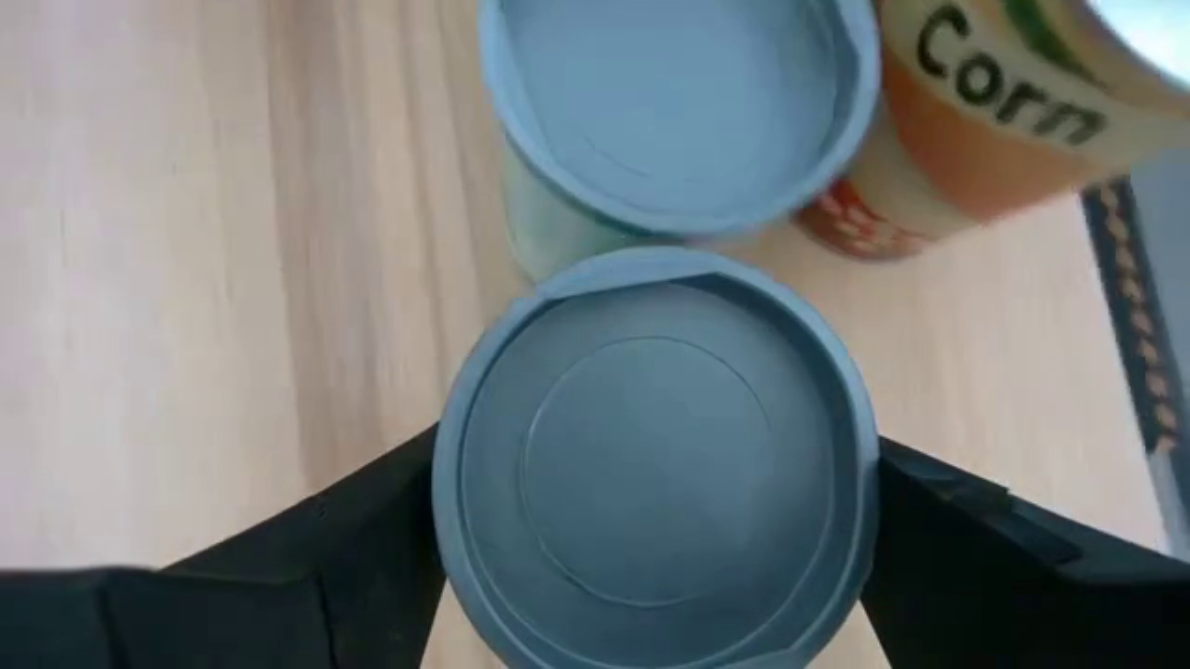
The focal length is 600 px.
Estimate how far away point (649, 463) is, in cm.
9.0
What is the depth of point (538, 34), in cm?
9.9
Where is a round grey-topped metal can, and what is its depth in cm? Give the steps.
Location: (655, 456)
Endpoints: (436, 458), (876, 458)
Size in pixels = 876 - 436 = 440 px
Real size: about 6.3 cm
Distance from the camera = focal length * real size / size in pixels = 600 * 6.3 / 440 = 8.6 cm
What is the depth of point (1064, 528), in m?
0.07
